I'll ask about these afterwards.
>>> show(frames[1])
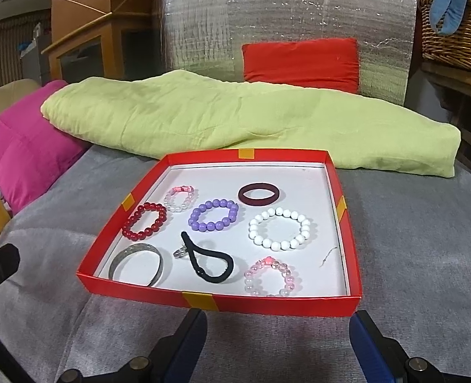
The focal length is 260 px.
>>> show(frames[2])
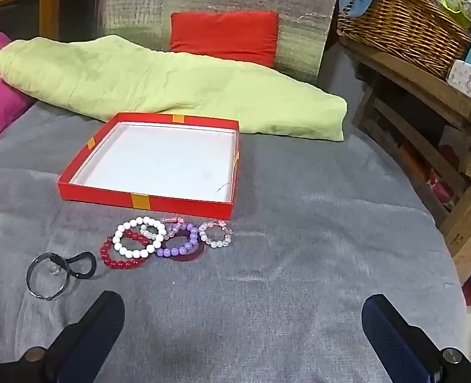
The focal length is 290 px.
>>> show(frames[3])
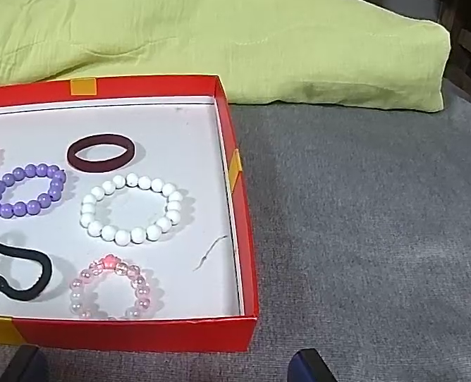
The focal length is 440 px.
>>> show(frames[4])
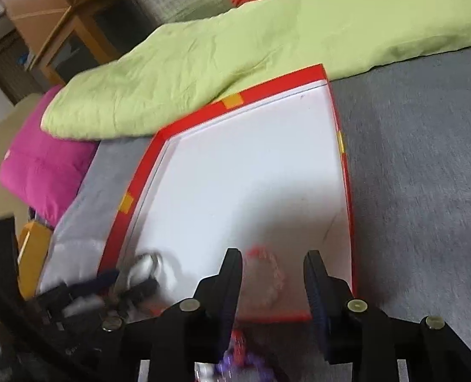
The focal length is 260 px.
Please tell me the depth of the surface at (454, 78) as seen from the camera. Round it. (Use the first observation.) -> 0.49 metres.
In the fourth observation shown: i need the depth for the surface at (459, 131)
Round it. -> 0.16 metres.
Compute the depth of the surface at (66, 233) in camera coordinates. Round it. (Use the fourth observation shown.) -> 0.45 metres.
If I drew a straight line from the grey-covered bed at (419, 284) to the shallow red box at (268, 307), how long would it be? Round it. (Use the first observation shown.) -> 0.16 metres.
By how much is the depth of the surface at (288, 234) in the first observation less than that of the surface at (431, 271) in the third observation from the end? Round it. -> 0.11 metres.
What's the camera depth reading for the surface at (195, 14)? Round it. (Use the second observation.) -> 0.95 metres.
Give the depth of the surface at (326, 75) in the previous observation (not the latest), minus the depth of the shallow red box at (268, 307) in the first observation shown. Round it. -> 0.24 metres.
